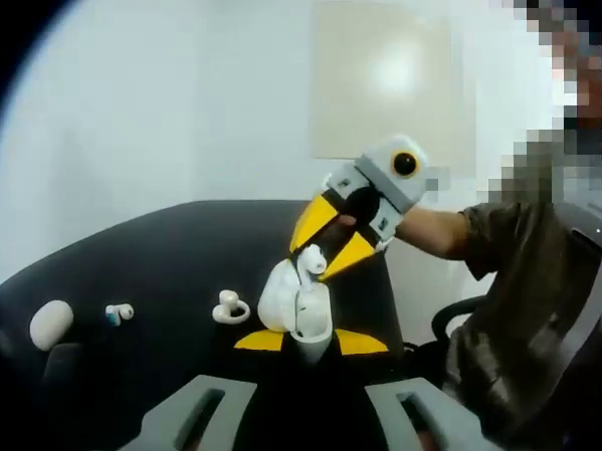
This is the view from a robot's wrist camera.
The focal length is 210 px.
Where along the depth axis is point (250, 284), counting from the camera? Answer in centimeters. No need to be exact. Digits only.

20

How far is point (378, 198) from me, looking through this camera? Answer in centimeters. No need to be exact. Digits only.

21

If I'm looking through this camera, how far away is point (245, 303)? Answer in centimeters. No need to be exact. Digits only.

16

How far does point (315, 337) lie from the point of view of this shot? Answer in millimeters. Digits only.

94

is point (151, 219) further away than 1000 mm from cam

No

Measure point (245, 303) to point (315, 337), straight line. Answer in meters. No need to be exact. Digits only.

0.08

